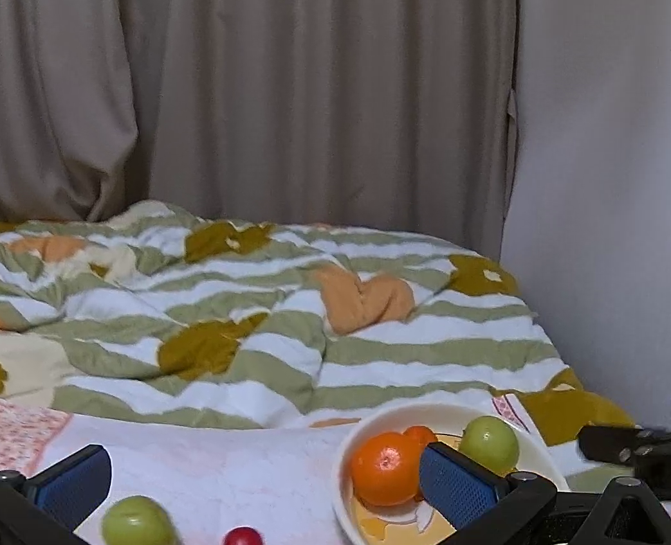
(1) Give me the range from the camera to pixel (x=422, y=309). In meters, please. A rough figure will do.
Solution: Pixel (x=422, y=309) sits about 1.00 m away.
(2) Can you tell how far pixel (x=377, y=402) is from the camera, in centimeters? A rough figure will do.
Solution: Roughly 74 cm.
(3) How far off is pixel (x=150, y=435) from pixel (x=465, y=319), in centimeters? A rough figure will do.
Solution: It's about 72 cm.
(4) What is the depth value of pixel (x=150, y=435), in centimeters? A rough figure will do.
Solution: Close to 40 cm.
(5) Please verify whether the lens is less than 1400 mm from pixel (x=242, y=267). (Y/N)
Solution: Y.
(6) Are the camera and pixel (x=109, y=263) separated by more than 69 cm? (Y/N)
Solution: Y.
